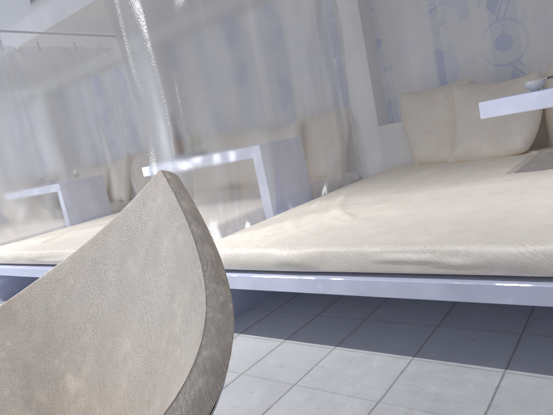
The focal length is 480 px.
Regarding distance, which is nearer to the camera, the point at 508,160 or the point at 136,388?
the point at 136,388

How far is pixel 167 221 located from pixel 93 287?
10.2 inches

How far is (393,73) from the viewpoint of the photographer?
11.6 ft

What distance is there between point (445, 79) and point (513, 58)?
17.4 inches

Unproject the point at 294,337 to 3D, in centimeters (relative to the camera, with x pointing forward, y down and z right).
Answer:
(188, 51, 7)

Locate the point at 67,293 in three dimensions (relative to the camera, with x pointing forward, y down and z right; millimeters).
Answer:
(1094, 197, -477)

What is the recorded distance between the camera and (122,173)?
440cm

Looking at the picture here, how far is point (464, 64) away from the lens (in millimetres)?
3230

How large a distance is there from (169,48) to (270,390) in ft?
4.87

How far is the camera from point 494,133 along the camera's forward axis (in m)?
2.80

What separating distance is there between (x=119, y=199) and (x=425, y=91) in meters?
2.80

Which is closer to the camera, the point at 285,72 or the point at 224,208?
the point at 224,208

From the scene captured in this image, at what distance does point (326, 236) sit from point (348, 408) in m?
0.57

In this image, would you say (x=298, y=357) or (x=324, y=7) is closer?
(x=298, y=357)

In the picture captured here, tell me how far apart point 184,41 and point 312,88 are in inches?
42.0

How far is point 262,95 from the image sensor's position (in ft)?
8.23

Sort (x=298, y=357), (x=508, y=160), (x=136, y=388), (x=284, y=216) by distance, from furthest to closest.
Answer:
(x=508, y=160) → (x=284, y=216) → (x=298, y=357) → (x=136, y=388)

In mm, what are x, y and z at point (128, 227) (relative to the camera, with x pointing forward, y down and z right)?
(1058, 45, -327)

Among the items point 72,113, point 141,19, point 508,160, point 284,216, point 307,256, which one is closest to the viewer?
point 307,256

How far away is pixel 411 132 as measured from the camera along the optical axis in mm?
3227

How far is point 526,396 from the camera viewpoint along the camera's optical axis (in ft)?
4.06

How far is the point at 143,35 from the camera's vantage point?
6.43 ft

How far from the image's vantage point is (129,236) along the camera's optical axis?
3.43 ft
